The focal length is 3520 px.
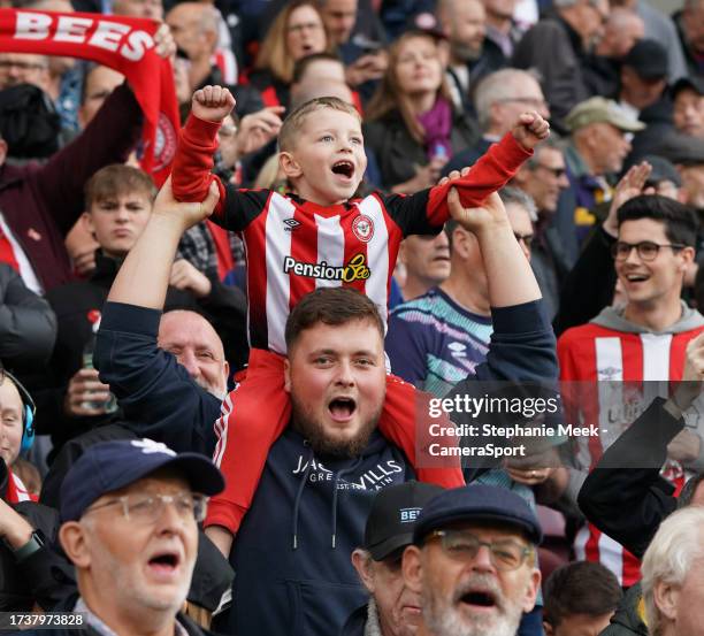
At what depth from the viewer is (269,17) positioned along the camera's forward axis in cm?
2578

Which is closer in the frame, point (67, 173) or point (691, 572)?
point (691, 572)

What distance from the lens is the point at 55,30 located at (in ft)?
56.2

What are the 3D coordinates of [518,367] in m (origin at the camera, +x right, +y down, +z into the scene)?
(0.58, 0.17, 12.27)

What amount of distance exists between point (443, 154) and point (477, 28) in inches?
154

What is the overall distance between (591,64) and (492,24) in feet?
3.00

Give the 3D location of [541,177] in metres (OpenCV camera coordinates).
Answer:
(1.09, -0.81, 20.27)

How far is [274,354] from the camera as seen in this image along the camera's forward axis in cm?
1257

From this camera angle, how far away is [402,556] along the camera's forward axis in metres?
10.6

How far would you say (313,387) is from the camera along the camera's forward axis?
11.7m

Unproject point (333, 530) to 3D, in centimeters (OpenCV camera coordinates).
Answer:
(-6, 70, 1155)

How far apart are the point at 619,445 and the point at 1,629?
3006 millimetres

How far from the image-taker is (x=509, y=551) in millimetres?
9719

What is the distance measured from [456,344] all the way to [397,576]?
4.24 m

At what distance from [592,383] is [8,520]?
3.75m

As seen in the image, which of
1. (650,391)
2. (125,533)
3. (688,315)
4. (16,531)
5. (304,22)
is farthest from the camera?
(304,22)

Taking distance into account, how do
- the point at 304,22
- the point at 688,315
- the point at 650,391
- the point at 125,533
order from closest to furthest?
the point at 125,533 < the point at 650,391 < the point at 688,315 < the point at 304,22

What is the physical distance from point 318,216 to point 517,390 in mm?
1085

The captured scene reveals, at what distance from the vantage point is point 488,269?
488 inches

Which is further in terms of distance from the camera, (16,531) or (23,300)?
(23,300)

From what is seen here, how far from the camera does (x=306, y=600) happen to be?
37.2ft

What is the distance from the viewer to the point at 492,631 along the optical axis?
9.58m

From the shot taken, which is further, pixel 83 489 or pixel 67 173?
pixel 67 173
